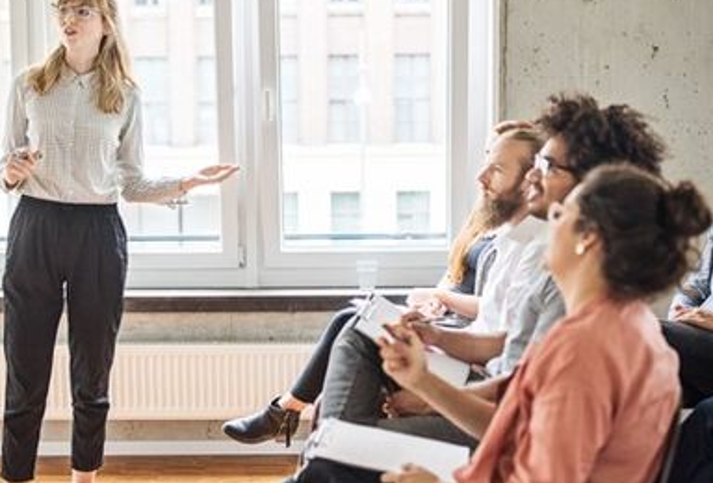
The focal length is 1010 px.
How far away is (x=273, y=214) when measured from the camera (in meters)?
3.78

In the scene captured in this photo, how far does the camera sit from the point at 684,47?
139 inches

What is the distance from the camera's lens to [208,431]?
372cm

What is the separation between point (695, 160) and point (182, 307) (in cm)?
189

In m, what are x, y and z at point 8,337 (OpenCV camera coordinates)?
(-1.00, 0.27, 2.84)

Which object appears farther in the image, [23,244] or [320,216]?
[320,216]

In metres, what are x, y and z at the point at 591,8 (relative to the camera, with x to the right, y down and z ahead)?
(0.81, -0.81, 3.51)

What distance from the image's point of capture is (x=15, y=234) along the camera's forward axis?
283 centimetres

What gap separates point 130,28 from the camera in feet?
12.1

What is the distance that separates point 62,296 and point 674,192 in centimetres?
188

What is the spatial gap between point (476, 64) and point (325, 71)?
56 cm

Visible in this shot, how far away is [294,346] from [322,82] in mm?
980

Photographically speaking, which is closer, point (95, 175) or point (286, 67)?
point (95, 175)

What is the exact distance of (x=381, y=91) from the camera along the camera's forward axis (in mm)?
3753

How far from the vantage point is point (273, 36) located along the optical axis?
3.67 metres

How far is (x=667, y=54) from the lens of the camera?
11.6ft

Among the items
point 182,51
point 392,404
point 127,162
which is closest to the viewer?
point 392,404

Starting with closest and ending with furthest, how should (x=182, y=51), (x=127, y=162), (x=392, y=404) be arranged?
1. (x=392, y=404)
2. (x=127, y=162)
3. (x=182, y=51)

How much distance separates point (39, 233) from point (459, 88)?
5.41 feet

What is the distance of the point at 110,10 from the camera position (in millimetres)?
2876

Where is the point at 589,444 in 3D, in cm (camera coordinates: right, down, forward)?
(34, 30, 151)

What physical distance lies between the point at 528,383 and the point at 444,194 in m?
2.27

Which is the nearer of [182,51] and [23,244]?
[23,244]
